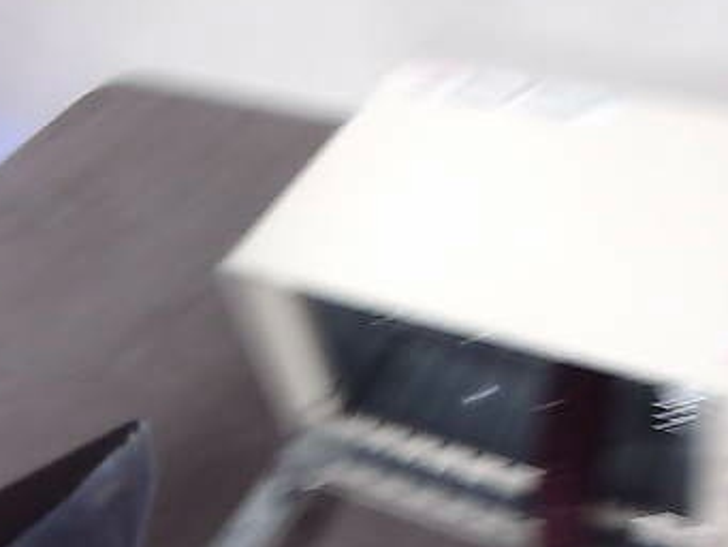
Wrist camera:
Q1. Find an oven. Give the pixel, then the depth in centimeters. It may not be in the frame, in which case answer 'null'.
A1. 615,231, 52 cm

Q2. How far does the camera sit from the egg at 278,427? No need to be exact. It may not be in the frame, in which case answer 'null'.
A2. null

